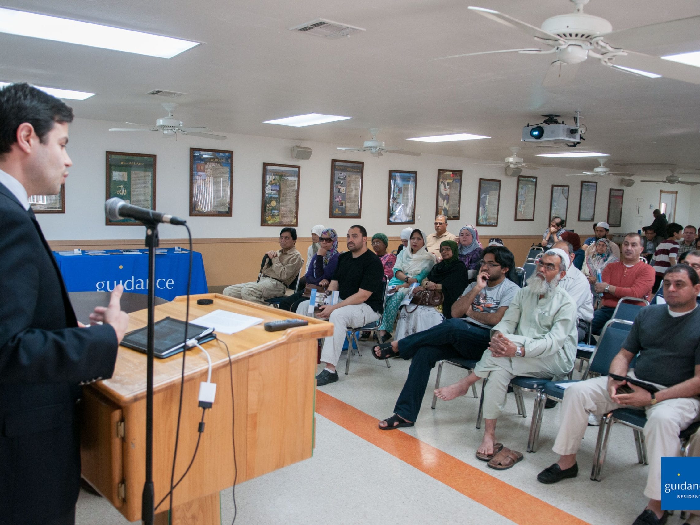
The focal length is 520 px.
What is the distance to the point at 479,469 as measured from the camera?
3.07 m

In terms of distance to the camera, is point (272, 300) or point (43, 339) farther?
point (272, 300)

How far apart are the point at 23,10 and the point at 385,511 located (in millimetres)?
3653

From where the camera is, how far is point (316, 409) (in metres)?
3.82

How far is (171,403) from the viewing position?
1435 mm

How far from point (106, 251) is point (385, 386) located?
488cm

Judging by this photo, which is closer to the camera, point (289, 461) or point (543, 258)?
point (289, 461)

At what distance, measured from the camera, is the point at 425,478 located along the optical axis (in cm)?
291

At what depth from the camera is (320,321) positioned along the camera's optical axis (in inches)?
76.7

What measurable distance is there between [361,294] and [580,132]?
3.59m

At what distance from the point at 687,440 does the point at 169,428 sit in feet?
8.41

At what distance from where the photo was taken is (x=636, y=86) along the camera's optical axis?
186 inches

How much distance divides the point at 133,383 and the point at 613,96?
532 centimetres

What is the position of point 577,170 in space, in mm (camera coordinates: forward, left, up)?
(14586, -6249, 2518)

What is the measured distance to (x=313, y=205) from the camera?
1000 cm

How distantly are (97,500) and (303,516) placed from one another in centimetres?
101

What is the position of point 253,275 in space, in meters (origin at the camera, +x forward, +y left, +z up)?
(9.37, 1.74, -0.24)

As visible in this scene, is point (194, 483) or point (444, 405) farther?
point (444, 405)

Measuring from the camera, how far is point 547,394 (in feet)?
10.5

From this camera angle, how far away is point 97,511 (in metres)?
2.43

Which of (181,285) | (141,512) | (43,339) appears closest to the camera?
(43,339)

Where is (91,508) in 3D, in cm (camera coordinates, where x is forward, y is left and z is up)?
(245, 123, -117)

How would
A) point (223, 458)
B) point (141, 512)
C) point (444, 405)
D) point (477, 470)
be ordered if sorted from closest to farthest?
point (141, 512) → point (223, 458) → point (477, 470) → point (444, 405)
